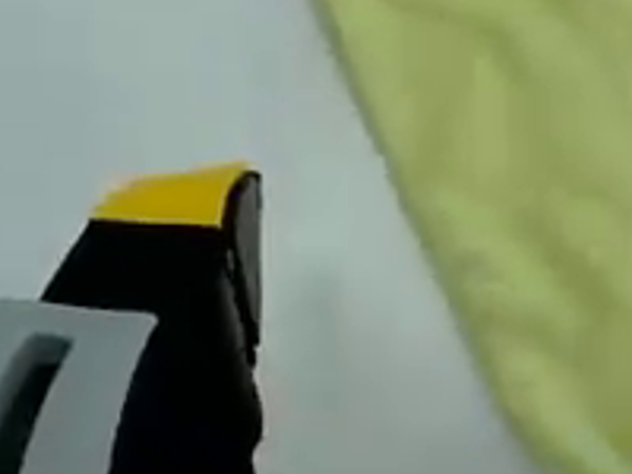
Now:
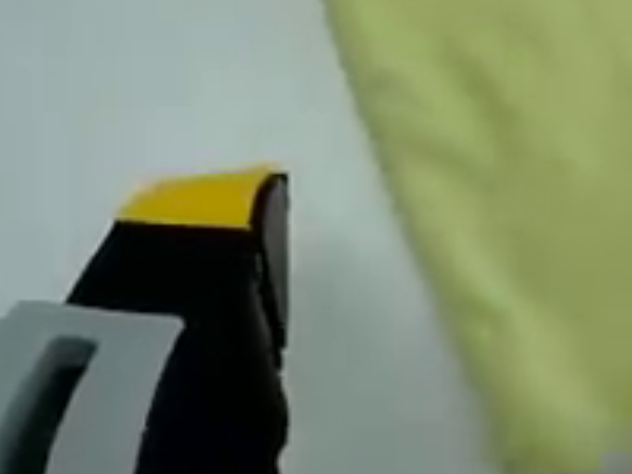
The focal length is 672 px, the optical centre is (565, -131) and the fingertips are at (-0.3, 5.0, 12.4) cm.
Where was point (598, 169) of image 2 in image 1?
out of view
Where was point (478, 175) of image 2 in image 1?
[567, 345]
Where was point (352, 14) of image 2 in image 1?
[429, 198]
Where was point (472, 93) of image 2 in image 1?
[553, 263]
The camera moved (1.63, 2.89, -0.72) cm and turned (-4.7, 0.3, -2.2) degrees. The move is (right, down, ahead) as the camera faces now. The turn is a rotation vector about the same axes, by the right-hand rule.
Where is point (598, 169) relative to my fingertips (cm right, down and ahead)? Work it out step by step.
Same point in image 1: out of view, so can't triangulate
Depth ≈ 15.7 cm
Right of the camera ≈ 0.8 cm
Down from the camera ≈ 7.5 cm
Offset = (right, down, depth) − fingertips = (0.8, 7.5, 15.7) − (-0.3, 5.0, 12.4) = (1.1, 2.5, 3.3) cm
Is that point where the fingertips would close? no
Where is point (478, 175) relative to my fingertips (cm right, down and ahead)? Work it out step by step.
Same point in image 1: (567, 345)
Lens distortion: too large to triangulate
Depth ≈ 15.0 cm
Right of the camera ≈ -2.1 cm
Down from the camera ≈ 7.4 cm
Offset = (right, down, depth) − fingertips = (-2.1, 7.4, 15.0) − (-0.3, 5.0, 12.4) = (-1.8, 2.4, 2.6) cm
Is that point where the fingertips would close? no
